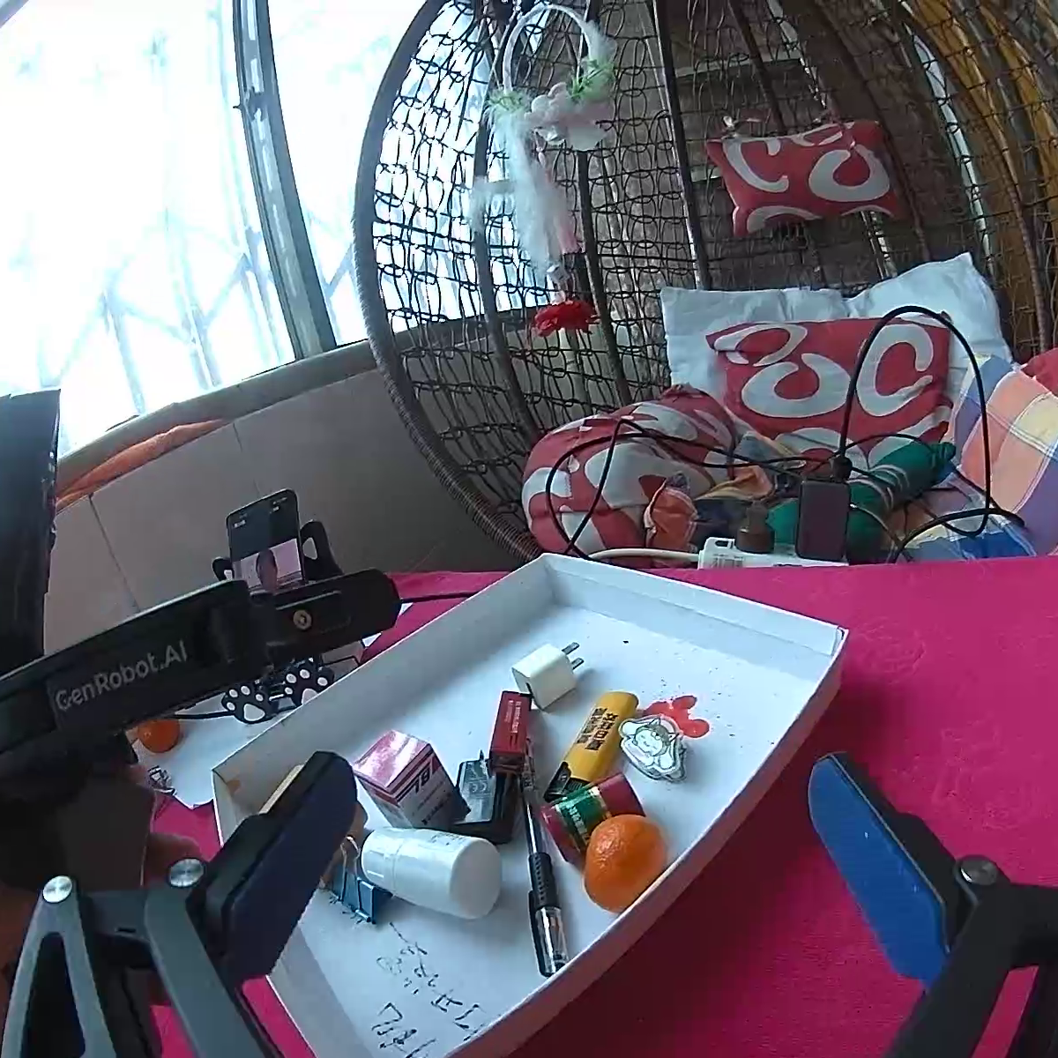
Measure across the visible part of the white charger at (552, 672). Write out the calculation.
Real size ≈ 3.3 cm
Edge pixels: (536, 648), (566, 693)
Size in pixels = √((566 - 536)² + (693 - 648)²) = 54 px
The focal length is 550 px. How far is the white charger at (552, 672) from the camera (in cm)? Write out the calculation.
Distance = focal length × real size / size in pixels = 550 × 3.3 / 54 = 33.6 cm
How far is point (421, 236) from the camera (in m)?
0.553
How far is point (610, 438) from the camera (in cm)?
52.6
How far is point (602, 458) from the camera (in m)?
0.504
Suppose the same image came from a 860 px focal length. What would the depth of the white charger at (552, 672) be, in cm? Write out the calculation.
Distance = focal length × real size / size in pixels = 860 × 3.3 / 54 = 52.6 cm
